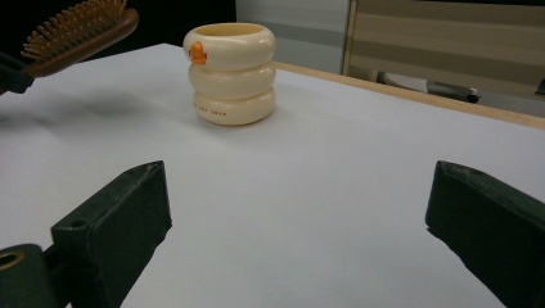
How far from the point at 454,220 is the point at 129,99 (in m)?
0.421

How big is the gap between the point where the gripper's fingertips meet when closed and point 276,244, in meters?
0.096

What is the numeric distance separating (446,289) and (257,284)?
0.364ft

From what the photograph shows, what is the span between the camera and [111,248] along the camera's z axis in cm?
6.2

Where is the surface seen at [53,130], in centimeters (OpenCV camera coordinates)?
(-25.6, -2.7, 32.5)

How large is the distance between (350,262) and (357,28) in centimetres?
142.9

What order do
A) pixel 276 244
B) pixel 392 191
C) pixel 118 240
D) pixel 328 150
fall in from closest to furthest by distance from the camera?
pixel 118 240
pixel 276 244
pixel 392 191
pixel 328 150

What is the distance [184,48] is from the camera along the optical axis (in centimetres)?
29.9

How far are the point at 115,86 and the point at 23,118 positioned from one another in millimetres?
128

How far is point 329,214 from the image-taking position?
212 millimetres

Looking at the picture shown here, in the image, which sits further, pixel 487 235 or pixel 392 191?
pixel 392 191

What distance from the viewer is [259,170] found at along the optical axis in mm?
260

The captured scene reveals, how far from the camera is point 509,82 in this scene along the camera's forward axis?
1130 mm

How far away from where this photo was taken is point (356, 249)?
0.186 metres

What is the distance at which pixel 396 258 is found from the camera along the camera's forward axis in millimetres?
180

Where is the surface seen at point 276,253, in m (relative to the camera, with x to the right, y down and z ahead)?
(0.003, 0.066, 0.184)

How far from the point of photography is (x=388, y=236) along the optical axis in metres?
0.195

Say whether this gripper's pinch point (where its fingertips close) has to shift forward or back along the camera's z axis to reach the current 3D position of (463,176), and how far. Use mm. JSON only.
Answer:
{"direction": "back", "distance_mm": 34}

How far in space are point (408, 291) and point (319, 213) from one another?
76 millimetres

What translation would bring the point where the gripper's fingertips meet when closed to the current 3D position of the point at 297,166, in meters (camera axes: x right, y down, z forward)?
(0.015, 0.005, 0.151)

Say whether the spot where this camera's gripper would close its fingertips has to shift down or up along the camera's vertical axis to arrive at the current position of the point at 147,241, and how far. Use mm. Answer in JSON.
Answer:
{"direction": "down", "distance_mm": 18}

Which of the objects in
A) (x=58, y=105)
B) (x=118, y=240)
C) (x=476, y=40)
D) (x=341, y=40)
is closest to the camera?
(x=118, y=240)

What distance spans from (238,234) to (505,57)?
1.380 metres

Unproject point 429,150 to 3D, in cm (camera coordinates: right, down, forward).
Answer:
(16.1, -0.3, 28.3)

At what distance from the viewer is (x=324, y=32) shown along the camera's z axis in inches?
56.90

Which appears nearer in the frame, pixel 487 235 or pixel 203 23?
pixel 487 235

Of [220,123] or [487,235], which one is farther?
[220,123]
